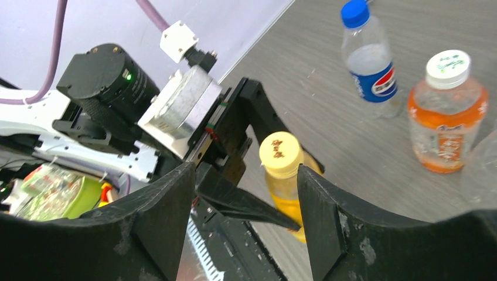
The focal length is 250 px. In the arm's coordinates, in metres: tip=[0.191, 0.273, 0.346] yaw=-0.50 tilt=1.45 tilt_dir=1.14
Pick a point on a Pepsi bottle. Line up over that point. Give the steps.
Pepsi bottle: pixel (369, 64)
Going straight down, the gripper lands at: (362, 247)
Gap right in the picture ≈ 0.087 m
Gap up in the picture ≈ 0.201 m
Picture right, in the arm's axes = (cos(yaw), sin(yaw)) = (cos(-0.50), sin(-0.50)) = (0.878, -0.479)
Picture up, in the arm's axes = (-sin(yaw), cos(yaw)) = (0.479, 0.878)
Move = gap right × picture right + gap up × picture up = 0.087 × (0.878, -0.479) + 0.201 × (0.479, 0.878) = (0.173, 0.135) m
Goal = tip + move = (0.191, 0.273) + (0.173, 0.135) = (0.364, 0.408) m
Distance to move = √(0.173² + 0.135²) = 0.219 m
Lined up before moving (within 0.02 m)? 0.219 ≥ 0.02, so no
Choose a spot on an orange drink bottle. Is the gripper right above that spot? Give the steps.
Orange drink bottle: pixel (445, 116)
Going straight down, the gripper lands at: (362, 247)
Gap right in the picture ≈ 0.134 m
Gap up in the picture ≈ 0.087 m
Picture right, in the arm's axes = (cos(yaw), sin(yaw)) = (cos(-0.50), sin(-0.50)) = (0.878, -0.479)
Picture up, in the arm's axes = (-sin(yaw), cos(yaw)) = (0.479, 0.878)
Move = gap right × picture right + gap up × picture up = 0.134 × (0.878, -0.479) + 0.087 × (0.479, 0.878) = (0.159, 0.012) m
Goal = tip + move = (0.191, 0.273) + (0.159, 0.012) = (0.350, 0.285) m
Distance to move = √(0.159² + 0.012²) = 0.159 m
Lined up (within 0.02 m)? 0.159 ≥ 0.02, so no
